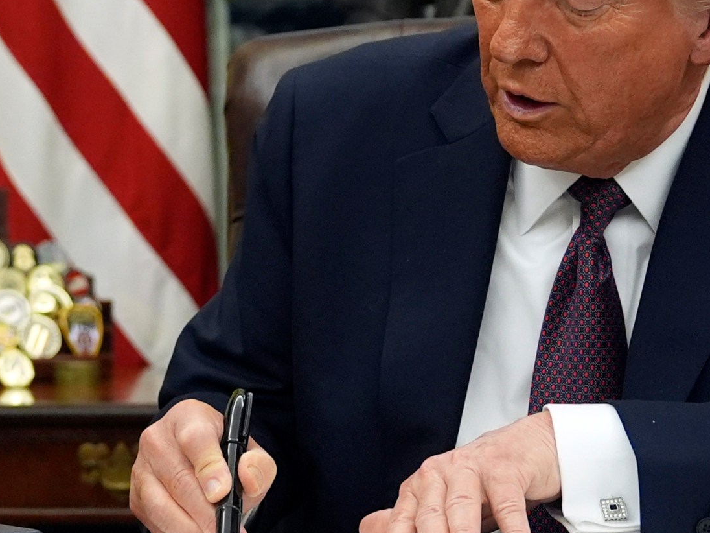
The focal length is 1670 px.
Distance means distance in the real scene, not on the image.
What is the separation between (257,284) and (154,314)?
1.57 m

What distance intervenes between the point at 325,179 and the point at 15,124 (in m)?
1.65

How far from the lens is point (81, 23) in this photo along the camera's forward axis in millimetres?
3349

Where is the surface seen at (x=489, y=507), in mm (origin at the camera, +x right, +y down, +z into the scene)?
(104, 186, 1288)

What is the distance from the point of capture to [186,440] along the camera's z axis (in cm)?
139

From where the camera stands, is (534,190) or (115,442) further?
(115,442)

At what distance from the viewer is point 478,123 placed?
5.88 ft

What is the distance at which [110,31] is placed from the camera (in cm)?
334

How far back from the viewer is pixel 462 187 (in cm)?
174

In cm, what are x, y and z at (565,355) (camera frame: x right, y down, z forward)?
(21, 9, 163)

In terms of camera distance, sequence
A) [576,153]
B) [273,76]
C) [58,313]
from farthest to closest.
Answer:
[58,313]
[273,76]
[576,153]

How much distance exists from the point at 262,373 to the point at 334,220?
0.18 m

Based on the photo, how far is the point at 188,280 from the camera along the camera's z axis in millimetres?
3385

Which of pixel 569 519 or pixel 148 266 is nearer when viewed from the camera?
pixel 569 519

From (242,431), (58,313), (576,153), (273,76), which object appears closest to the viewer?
(242,431)

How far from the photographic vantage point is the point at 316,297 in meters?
1.75

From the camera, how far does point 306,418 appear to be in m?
1.75

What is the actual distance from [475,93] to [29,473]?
110 centimetres

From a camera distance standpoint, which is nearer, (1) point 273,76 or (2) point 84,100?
(1) point 273,76

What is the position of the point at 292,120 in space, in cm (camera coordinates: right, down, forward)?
(-7, -16, 186)

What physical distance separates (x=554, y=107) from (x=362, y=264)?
0.26 metres

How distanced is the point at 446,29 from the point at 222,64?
1.44m

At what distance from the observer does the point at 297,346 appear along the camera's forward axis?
175 cm
